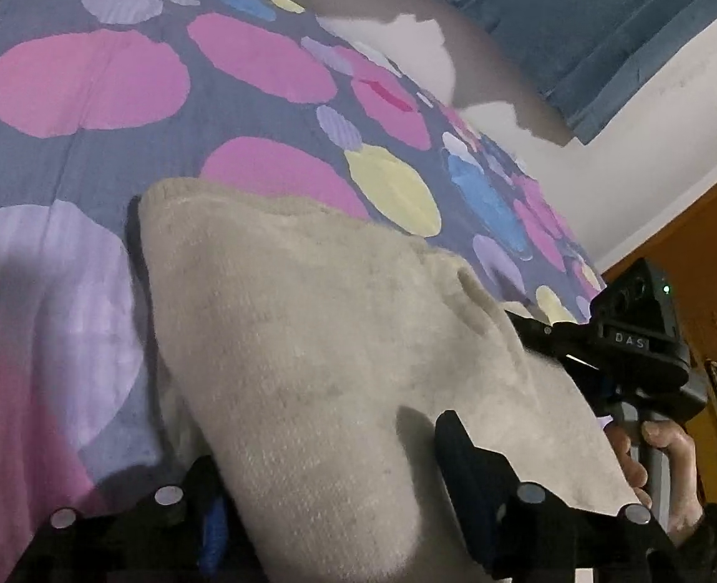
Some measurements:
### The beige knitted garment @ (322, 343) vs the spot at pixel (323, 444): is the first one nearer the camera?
No

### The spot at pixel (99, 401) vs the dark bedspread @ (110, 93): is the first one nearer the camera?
Yes

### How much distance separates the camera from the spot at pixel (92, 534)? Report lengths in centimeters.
Close to 5.1 centimeters.

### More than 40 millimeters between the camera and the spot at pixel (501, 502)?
Yes

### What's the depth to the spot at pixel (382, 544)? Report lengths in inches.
Looks like 2.7 inches.

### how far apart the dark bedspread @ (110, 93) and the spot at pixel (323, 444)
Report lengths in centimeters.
My estimate is 19.1 centimeters.

